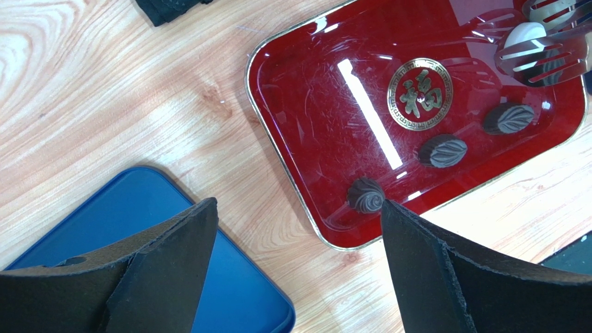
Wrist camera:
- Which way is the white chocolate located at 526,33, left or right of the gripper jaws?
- right
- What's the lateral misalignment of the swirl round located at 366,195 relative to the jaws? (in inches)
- 2.0in to the right
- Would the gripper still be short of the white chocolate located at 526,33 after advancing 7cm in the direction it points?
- yep
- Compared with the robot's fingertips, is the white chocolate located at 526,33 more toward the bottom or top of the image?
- top
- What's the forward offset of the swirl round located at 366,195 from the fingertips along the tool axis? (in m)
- 0.051m
